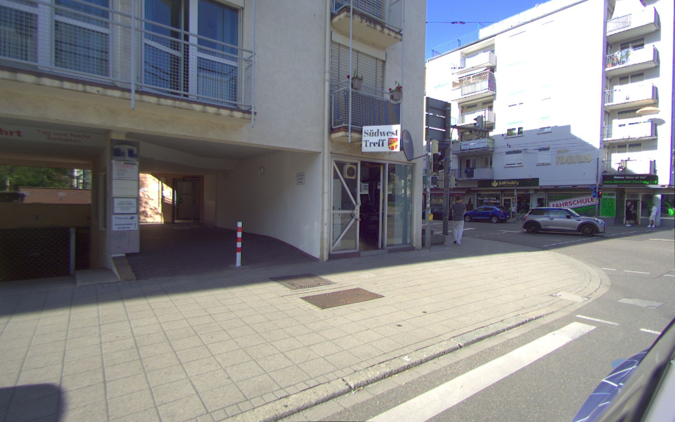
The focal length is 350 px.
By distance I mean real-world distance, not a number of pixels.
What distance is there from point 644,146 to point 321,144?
32279mm

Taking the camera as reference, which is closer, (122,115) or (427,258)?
(122,115)

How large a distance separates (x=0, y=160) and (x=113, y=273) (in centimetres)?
1129

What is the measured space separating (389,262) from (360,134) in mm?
3091

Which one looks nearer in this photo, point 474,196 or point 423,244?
point 423,244

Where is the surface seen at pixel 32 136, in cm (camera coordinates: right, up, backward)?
(-649, 145, -753)

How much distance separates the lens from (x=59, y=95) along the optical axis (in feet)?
17.8

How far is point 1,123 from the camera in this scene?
7.05 meters

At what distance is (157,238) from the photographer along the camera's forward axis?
32.8 feet

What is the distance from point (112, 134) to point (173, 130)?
1.73 metres

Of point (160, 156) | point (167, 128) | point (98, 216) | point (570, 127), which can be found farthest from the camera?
point (570, 127)

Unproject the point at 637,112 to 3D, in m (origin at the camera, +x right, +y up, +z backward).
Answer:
(24.93, 7.47, -28.52)

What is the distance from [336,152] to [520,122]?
3072cm

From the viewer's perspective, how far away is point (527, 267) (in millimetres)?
8392

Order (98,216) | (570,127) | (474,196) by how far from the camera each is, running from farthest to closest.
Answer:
1. (474,196)
2. (570,127)
3. (98,216)

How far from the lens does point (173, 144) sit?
965 centimetres

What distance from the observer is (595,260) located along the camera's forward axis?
993cm

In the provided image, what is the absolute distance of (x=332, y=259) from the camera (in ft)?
28.6

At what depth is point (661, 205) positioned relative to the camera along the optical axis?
27360 mm

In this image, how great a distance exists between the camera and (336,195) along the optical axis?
1058 centimetres

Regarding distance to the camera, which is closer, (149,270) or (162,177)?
(149,270)

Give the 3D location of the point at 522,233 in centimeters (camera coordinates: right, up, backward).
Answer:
(1005, -135, -1854)

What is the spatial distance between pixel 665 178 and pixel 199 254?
34830 mm
